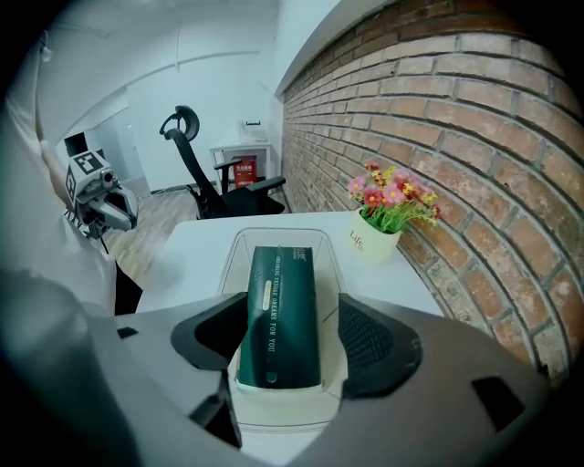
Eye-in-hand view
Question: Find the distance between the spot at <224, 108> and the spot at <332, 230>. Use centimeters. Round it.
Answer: It's about 228 cm.

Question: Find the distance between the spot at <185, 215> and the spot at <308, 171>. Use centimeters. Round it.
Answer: It's about 160 cm.

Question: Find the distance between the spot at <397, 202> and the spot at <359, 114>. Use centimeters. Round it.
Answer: It's about 42 cm.

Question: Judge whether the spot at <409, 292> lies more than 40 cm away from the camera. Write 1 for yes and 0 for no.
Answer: 0

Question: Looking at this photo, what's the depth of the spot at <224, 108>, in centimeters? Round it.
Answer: Depth: 145 cm.

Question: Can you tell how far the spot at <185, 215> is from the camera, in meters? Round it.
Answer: Close to 1.51 m.

